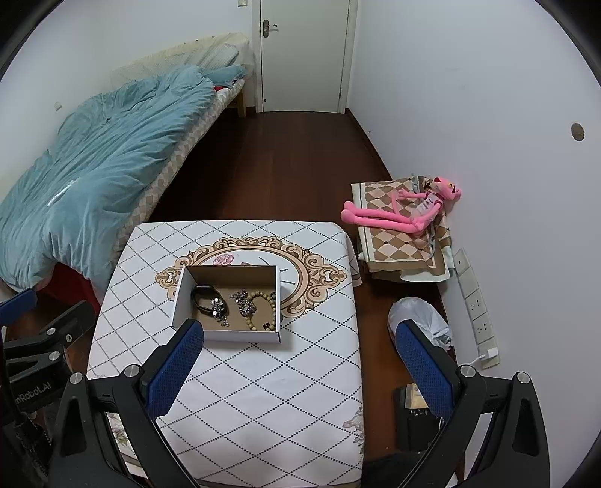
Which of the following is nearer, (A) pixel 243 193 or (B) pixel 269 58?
(A) pixel 243 193

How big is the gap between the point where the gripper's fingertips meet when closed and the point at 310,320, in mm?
296

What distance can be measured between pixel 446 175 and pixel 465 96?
0.34m

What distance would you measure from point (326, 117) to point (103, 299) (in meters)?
2.34

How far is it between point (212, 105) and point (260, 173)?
1.786 feet

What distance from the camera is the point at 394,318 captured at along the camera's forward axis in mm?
775

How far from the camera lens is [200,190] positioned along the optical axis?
1.30 meters

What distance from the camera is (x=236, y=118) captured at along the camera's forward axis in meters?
2.00

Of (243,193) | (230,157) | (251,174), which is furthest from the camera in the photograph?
(230,157)

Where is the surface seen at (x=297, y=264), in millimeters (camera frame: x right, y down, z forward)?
(-3, 20, 483)

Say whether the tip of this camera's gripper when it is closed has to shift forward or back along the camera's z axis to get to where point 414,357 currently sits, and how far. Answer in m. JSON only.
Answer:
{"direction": "back", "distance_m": 0.042}

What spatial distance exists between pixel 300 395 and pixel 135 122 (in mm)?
1280

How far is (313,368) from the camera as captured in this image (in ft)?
1.18

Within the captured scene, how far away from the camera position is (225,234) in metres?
0.52

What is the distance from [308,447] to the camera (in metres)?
0.28

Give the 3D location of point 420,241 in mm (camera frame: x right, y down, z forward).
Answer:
(478, -52, 826)

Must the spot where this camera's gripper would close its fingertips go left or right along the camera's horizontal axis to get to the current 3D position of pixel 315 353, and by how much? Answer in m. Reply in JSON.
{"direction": "right", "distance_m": 0.027}

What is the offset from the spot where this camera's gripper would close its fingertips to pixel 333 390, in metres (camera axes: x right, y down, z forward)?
(0.056, 0.191, 0.208)

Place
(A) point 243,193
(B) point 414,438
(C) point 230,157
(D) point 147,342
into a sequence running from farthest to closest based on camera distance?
(C) point 230,157
(A) point 243,193
(B) point 414,438
(D) point 147,342

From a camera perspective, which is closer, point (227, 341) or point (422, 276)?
point (227, 341)

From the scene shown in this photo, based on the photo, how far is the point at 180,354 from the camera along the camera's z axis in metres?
0.08

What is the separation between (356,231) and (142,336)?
88.8 cm

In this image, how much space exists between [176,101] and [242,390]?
1.27 meters

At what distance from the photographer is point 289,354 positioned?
374 mm

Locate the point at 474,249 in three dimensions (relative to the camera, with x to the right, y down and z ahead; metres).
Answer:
(0.601, -0.019, 0.624)

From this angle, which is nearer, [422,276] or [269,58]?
[422,276]

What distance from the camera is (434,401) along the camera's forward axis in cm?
6.5
